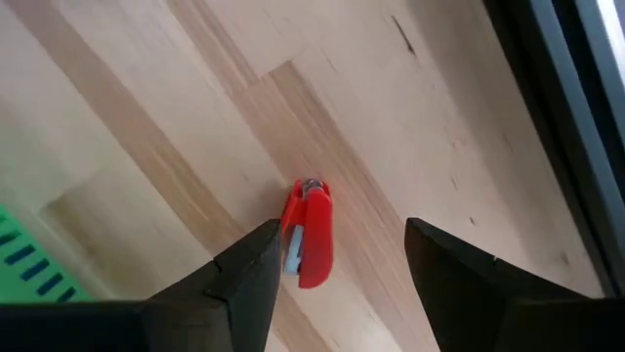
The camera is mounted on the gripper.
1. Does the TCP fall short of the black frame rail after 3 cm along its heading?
no
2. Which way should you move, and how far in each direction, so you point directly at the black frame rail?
right 7.7 cm; up 3.6 cm
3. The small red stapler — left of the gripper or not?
yes
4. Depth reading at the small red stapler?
approx. 10.9 cm
